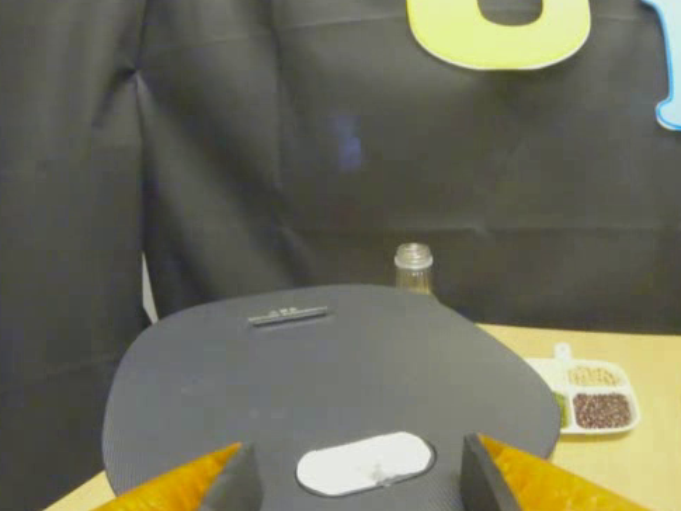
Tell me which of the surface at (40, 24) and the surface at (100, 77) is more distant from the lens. The surface at (100, 77)
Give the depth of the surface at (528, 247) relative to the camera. 69.1 cm
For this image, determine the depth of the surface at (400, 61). 67.6 cm
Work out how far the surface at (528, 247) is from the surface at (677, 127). 35.1 cm
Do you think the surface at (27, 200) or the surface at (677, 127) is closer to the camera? The surface at (677, 127)
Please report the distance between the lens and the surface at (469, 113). 66.1 cm
